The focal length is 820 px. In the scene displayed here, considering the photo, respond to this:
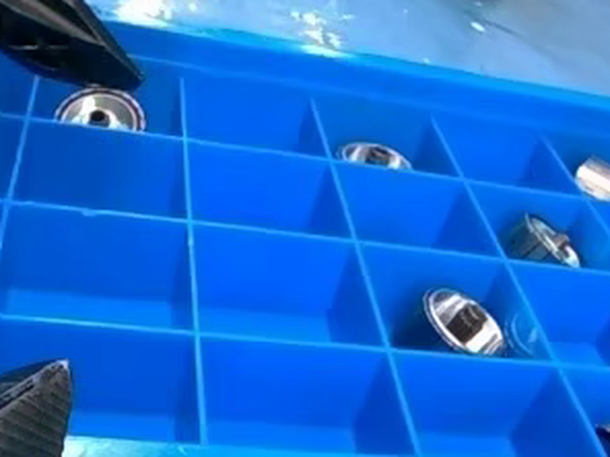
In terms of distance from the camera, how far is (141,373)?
0.718 ft

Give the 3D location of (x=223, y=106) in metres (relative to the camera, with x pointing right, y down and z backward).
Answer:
(-0.035, -0.051, -0.349)

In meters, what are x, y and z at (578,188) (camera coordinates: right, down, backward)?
(0.117, -0.017, -0.359)

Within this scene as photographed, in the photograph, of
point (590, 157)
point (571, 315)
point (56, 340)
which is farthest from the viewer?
point (590, 157)

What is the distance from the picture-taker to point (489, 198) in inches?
13.15

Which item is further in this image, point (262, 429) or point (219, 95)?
point (219, 95)

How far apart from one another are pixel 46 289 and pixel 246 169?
0.294 feet

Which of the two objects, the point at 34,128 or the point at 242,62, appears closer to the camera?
the point at 34,128

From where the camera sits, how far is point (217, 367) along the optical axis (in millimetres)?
222

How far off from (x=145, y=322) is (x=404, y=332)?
86 millimetres

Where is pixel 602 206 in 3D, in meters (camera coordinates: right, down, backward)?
(0.124, -0.008, -0.350)

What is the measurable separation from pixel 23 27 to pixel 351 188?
0.135 meters

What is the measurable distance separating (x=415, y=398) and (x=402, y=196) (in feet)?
0.345

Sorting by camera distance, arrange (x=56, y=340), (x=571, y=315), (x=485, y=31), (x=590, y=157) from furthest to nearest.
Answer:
(x=485, y=31), (x=590, y=157), (x=571, y=315), (x=56, y=340)

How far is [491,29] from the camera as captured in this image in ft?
2.034

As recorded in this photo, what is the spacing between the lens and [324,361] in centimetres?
22.8

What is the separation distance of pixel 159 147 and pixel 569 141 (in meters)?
0.196

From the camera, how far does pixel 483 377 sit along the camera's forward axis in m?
0.243

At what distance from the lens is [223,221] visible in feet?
1.039

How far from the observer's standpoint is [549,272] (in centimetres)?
29.2

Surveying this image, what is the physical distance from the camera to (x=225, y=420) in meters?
0.235

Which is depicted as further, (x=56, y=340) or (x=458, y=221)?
(x=458, y=221)

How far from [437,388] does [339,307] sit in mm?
49
